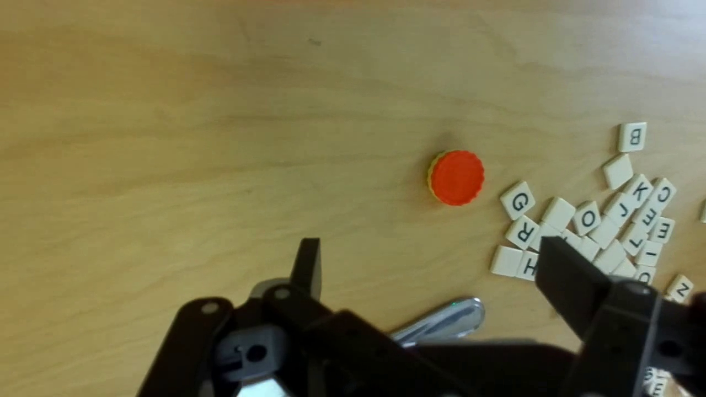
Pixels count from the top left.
| the yellow token located at x=432, y=177 - width | 3.4 cm |
| the orange-red token located at x=458, y=178 width, estimated | 3.4 cm |
| less depth (the orange-red token located at x=458, y=178 vs the letter tiles) | the orange-red token |
